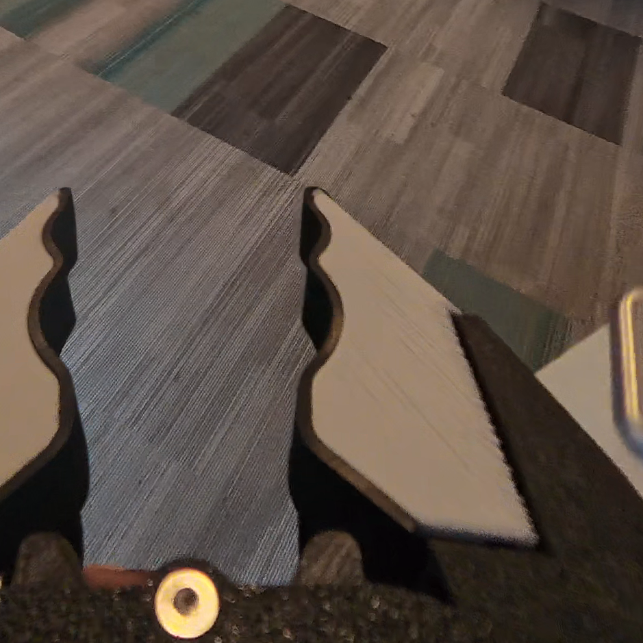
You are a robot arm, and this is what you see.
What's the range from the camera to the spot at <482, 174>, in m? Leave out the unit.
1.957
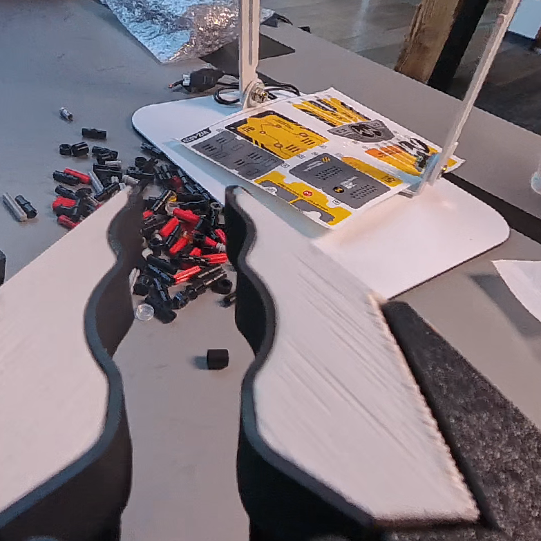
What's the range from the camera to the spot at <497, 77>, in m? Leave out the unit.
2.989
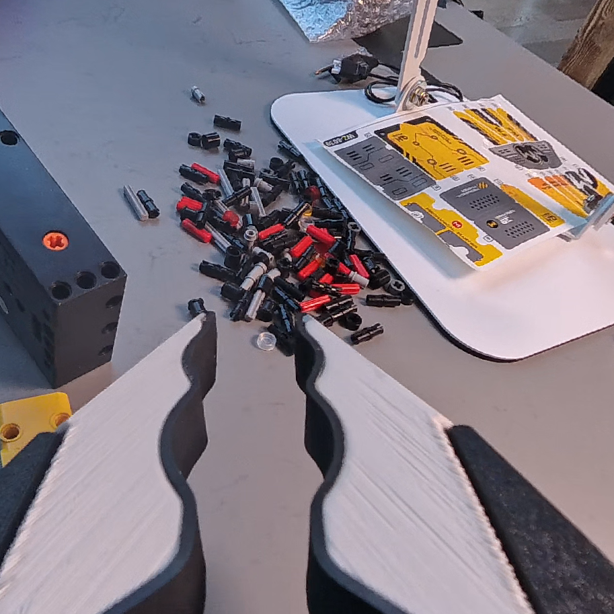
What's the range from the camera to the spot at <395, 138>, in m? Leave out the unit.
0.351
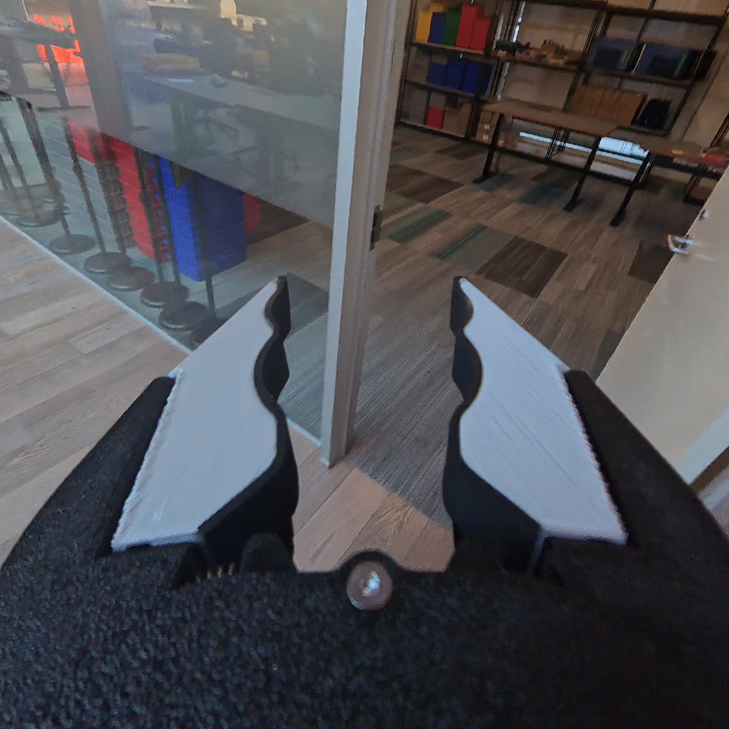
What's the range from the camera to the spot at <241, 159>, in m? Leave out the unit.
1.120
